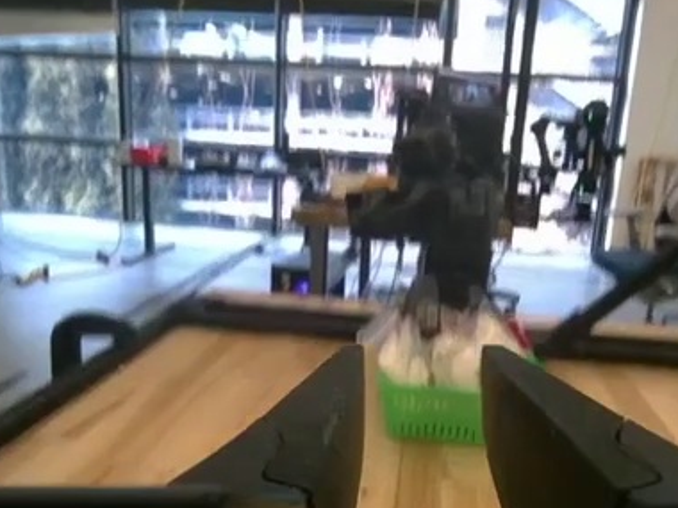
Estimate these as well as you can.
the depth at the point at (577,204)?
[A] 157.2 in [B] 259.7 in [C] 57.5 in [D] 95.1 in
D
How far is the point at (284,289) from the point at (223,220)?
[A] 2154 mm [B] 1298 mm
A
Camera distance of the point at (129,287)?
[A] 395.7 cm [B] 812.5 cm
A
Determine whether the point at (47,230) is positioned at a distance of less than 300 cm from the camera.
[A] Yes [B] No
B
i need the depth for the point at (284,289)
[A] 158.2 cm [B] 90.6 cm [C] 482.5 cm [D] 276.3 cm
D
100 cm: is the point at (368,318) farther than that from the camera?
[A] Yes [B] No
B
